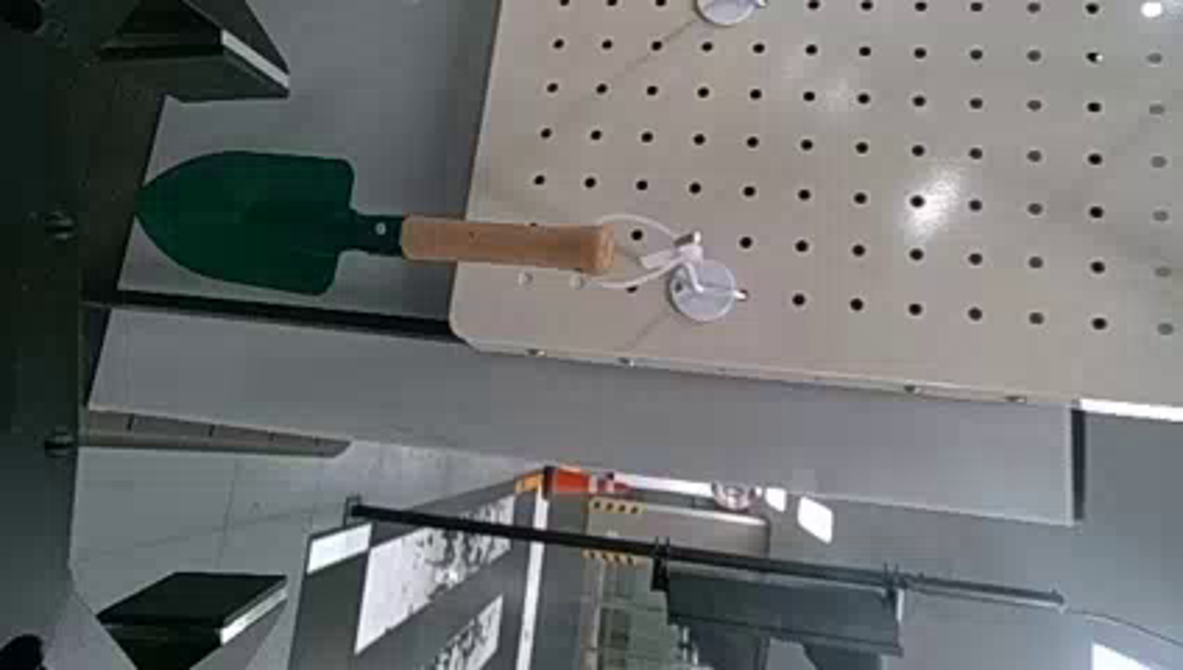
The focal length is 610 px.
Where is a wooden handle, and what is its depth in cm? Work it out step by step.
Location: (564, 247)
Edges: (402, 238), (611, 250)
Size in the image = √((611 - 402)² + (250 - 238)²) = 209 px
True size ≈ 8.9 cm
Distance = focal length · true size / size in the image = 610 · 8.9 / 209 = 26.0 cm
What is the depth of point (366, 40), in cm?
41.6
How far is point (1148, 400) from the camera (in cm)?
28.5
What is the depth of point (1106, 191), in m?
0.304
